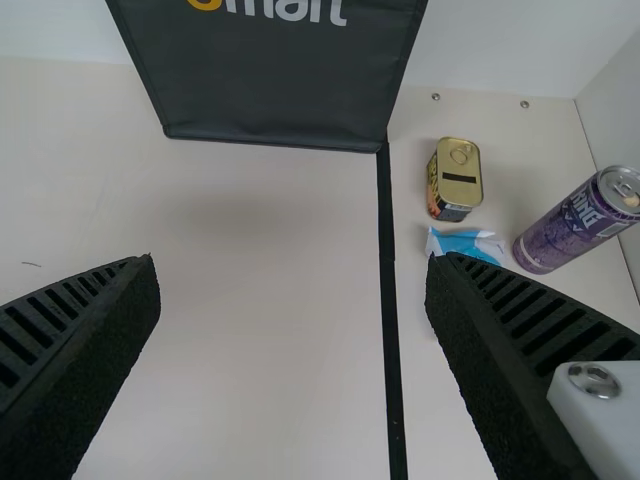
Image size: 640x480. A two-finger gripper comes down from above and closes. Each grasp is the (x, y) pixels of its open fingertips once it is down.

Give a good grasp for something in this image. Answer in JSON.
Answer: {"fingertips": [[418, 183], [478, 217]]}

